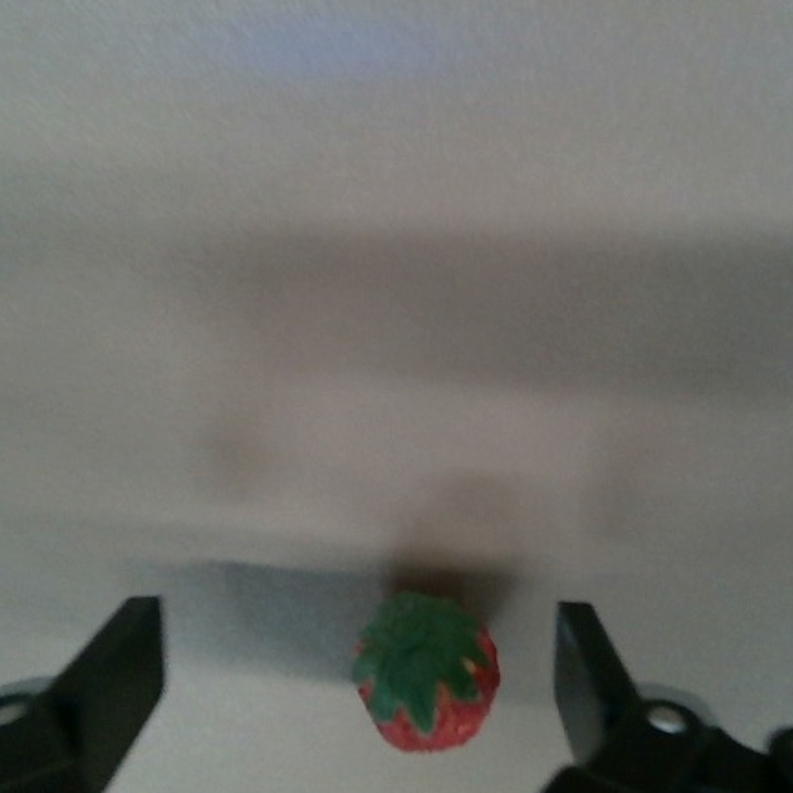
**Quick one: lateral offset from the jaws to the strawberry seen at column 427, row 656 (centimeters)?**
1.4 centimeters right

